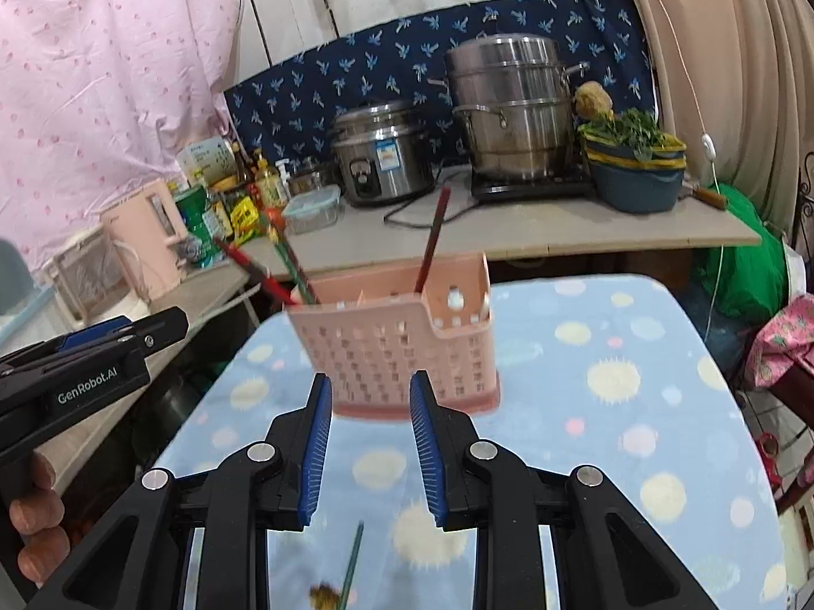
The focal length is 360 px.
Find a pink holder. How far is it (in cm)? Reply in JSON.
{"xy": [372, 332], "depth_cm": 30.4}
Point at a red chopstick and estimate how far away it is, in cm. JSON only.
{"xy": [241, 259], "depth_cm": 27.9}
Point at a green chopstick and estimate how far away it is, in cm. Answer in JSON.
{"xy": [353, 557], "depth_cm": 23.4}
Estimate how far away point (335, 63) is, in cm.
95.8
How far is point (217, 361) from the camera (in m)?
0.787
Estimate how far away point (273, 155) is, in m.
1.228
